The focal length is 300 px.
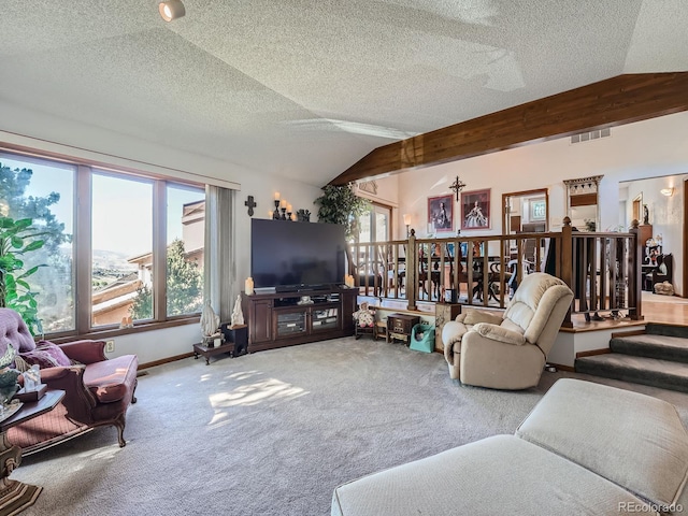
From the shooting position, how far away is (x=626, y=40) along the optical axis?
2352 mm

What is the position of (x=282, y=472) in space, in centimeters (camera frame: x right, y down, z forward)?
(-36, 125, 176)

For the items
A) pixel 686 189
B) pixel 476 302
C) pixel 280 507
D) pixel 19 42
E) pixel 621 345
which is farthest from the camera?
pixel 686 189

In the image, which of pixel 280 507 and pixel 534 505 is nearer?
pixel 534 505

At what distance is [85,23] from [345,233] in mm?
3999

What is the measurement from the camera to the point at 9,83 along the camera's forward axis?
2.47 m

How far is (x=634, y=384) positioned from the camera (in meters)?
2.96

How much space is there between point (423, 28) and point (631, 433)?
2.67 meters

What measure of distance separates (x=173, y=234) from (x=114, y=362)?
6.08 ft

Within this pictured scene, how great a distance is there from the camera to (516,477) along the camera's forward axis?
1.07 meters

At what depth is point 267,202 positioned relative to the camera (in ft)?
15.9

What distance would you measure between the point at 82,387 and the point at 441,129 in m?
4.47

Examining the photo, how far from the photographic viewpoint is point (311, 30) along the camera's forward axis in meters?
2.22

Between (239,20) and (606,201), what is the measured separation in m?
6.52

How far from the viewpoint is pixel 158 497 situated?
159cm

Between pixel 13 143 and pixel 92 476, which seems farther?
pixel 13 143

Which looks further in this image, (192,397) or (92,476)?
(192,397)

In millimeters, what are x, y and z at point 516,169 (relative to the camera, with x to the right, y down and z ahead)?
(3581, -1841, 6281)

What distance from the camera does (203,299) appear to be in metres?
4.09

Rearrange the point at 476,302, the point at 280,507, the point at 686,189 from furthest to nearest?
1. the point at 686,189
2. the point at 476,302
3. the point at 280,507

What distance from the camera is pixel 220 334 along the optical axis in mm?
3846

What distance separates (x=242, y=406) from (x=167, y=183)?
2.92 meters

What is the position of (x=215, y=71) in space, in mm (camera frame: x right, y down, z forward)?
(-1122, -1629, 2643)
